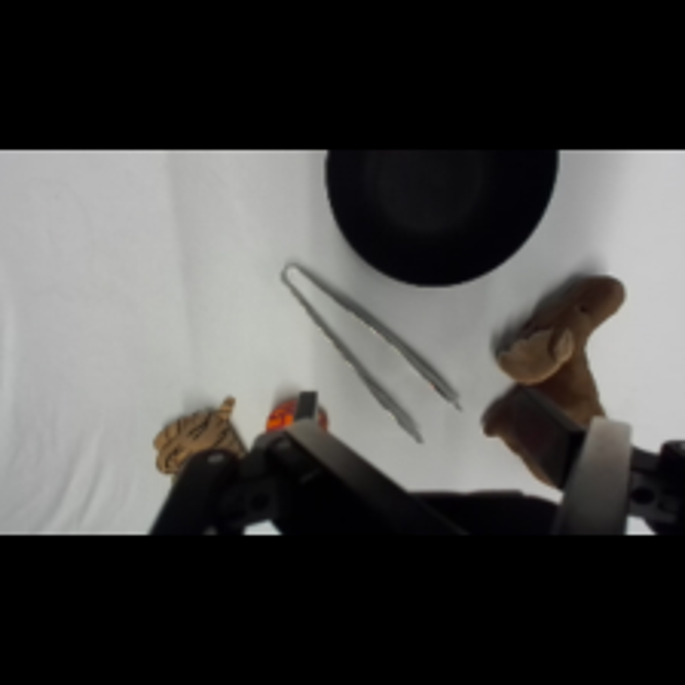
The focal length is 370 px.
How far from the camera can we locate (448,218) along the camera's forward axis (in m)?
0.349

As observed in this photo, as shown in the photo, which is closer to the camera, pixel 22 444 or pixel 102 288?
pixel 102 288

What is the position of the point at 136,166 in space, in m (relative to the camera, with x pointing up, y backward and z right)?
(0.173, -0.354, -0.199)

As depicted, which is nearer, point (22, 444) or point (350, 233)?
point (350, 233)

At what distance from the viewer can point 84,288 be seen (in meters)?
0.395

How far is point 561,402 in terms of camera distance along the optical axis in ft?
1.169

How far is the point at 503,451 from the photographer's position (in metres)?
0.425

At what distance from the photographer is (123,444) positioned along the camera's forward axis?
0.453m

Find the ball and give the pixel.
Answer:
(292, 414)

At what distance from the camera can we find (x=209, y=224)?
14.44 inches

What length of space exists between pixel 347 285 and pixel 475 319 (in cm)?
13.6

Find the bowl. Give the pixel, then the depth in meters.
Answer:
(441, 212), 0.348 meters

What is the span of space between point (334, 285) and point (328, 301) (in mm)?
17

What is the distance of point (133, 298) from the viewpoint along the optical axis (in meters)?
0.395

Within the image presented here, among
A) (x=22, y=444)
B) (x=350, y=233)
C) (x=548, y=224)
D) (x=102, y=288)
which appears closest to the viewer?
(x=350, y=233)

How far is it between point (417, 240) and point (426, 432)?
8.43 inches

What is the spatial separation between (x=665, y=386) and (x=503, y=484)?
19.9cm

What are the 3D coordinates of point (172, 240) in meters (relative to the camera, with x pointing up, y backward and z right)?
(0.109, -0.374, -0.173)

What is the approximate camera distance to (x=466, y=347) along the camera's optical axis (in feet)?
1.277
